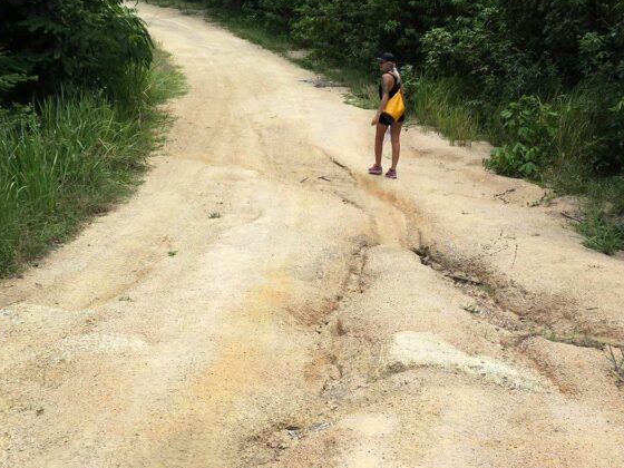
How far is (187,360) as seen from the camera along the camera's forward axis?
4462mm

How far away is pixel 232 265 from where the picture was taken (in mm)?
5884

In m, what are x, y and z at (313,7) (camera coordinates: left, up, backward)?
(-0.05, 5.14, -17.59)

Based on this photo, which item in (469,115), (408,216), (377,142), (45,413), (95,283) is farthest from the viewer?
(469,115)

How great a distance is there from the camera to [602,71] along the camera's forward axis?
984cm

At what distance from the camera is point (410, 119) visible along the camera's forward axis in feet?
39.1

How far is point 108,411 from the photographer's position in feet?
13.1

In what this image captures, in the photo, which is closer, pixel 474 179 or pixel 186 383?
pixel 186 383

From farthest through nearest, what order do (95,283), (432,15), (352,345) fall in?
(432,15), (95,283), (352,345)

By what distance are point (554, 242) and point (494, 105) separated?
5.09 meters

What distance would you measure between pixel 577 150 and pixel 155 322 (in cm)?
600

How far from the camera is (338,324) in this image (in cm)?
515

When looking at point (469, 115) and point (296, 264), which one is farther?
point (469, 115)

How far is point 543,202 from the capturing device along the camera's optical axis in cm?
810

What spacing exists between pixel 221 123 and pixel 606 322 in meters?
7.28

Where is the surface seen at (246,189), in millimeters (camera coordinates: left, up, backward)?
(672, 457, -8089)

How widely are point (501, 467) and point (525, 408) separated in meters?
0.60

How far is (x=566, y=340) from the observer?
15.9 ft

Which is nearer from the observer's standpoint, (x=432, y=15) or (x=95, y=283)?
(x=95, y=283)

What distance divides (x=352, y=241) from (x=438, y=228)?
0.90 m

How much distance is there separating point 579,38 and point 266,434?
346 inches

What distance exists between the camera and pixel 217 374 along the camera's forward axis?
4342 mm

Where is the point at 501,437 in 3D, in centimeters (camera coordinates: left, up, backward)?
(-93, -99, -366)
